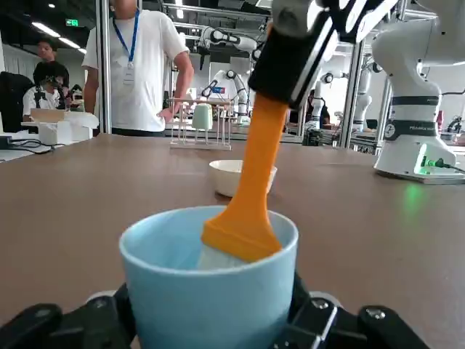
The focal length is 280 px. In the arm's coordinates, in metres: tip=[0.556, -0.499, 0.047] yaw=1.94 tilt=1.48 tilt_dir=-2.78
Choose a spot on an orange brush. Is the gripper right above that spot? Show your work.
Orange brush: pixel (251, 175)
Spot straight below the gripper: (218, 270)
Offset right in the image ≈ 0.013 m
Offset up in the image ≈ -0.023 m (measured parallel to the ground, though from here the point appears above the landing spot)
Image right, in the arm's axes = (cos(yaw), sin(yaw)) = (cos(1.94), sin(1.94)) = (-0.361, 0.933)
Image up, in the arm's axes = (-sin(yaw), cos(yaw)) = (-0.933, -0.361)
Move = offset right · image right + offset up · image up = 0.013 · (-0.361, 0.933) + (-0.023) · (-0.933, -0.361) = (0.017, 0.020) m
Target = tip + move = (0.556, -0.499) + (0.017, 0.020) = (0.573, -0.479) m
Distance to move = √(0.017² + 0.020²) = 0.026 m
Lined up (within 0.02 m)? 0.026 ≥ 0.02, so no
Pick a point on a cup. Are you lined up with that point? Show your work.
Cup: pixel (211, 283)
Spot straight below the gripper: (218, 270)
Offset right in the image ≈ 0.001 m
Offset up in the image ≈ -0.068 m
Image right, in the arm's axes = (cos(yaw), sin(yaw)) = (cos(1.94), sin(1.94)) = (-0.361, 0.933)
Image up, in the arm's axes = (-sin(yaw), cos(yaw)) = (-0.933, -0.361)
Move = offset right · image right + offset up · image up = 0.001 · (-0.361, 0.933) + (-0.068) · (-0.933, -0.361) = (0.063, 0.025) m
Target = tip + move = (0.556, -0.499) + (0.063, 0.025) = (0.619, -0.474) m
Distance to move = √(0.063² + 0.025²) = 0.068 m
Lined up (within 0.02 m)? 0.068 ≥ 0.02, so no
